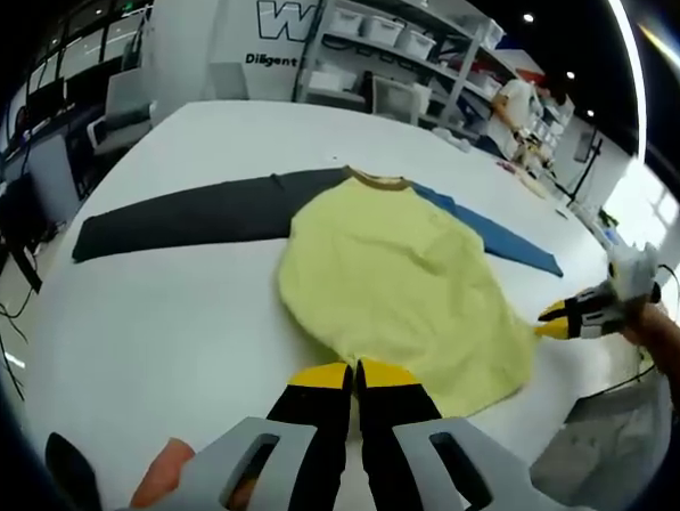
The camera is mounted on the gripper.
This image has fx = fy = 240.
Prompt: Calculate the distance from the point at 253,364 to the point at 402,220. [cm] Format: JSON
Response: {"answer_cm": 27.2}

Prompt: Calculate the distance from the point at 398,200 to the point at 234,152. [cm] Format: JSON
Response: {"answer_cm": 31.8}

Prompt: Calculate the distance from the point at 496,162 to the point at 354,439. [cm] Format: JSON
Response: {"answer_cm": 143.9}

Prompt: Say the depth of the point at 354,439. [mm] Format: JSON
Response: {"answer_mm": 137}

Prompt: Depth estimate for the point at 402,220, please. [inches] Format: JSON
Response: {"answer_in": 13.4}

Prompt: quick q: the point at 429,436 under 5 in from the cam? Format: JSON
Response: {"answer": true}

